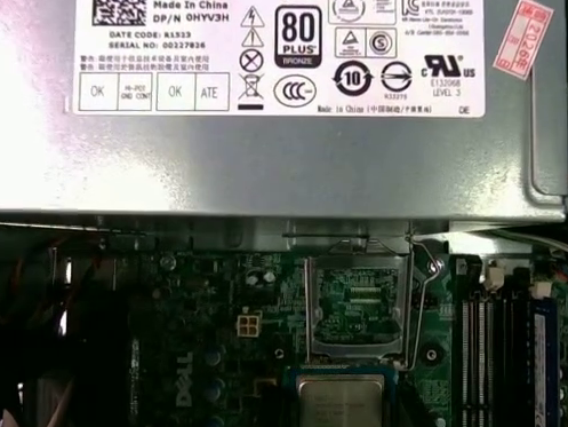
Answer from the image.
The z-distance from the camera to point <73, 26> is 88 mm.
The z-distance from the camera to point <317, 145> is 85 mm.
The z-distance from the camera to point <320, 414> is 149 mm.
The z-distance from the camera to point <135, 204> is 86 mm.
